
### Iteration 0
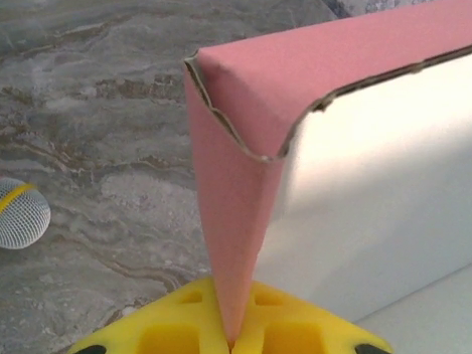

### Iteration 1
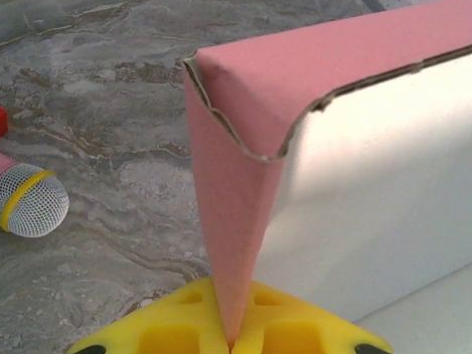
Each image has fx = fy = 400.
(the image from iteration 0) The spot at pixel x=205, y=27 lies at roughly 54.1 cm from the camera.
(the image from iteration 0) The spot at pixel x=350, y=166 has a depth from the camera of 9.8 cm.
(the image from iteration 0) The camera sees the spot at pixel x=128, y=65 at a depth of 45.0 cm.
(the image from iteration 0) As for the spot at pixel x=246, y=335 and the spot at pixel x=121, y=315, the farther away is the spot at pixel x=121, y=315.
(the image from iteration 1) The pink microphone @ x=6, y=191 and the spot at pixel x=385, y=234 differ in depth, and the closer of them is the spot at pixel x=385, y=234.
